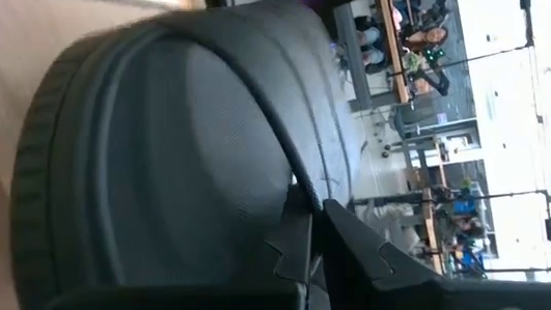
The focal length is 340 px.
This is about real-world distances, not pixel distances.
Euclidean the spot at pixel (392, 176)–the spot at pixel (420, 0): 6.3 feet.
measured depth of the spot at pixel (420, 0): 9.7 feet.
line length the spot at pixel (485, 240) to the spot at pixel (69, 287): 14.3 feet.
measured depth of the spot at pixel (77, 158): 0.3 feet.
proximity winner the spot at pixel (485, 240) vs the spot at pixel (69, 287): The spot at pixel (69, 287).
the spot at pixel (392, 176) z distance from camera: 13.0 feet.
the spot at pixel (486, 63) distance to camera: 10.9 feet.
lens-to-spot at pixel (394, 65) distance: 9.1 feet.
